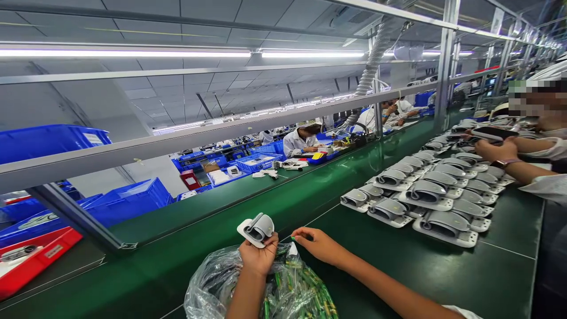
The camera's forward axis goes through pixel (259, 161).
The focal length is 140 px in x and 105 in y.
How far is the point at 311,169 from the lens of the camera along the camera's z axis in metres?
1.02

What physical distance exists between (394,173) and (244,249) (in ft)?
1.90

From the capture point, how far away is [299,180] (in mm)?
1136

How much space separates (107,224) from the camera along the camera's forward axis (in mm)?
1190

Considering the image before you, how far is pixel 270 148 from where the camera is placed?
3.38m

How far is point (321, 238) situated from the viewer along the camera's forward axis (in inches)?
13.29

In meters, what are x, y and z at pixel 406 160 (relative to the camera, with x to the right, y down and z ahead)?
(0.601, -0.004, 0.570)

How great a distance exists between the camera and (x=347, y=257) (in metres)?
0.29

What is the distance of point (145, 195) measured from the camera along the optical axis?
1186 millimetres

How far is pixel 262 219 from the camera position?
392mm

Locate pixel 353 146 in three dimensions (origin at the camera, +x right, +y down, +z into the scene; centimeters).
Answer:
(87.6, -19.2, 129.9)

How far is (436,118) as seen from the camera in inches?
40.65

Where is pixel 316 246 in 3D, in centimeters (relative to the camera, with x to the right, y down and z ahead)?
(13.3, 26.4, 32.9)

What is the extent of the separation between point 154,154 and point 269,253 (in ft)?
1.36
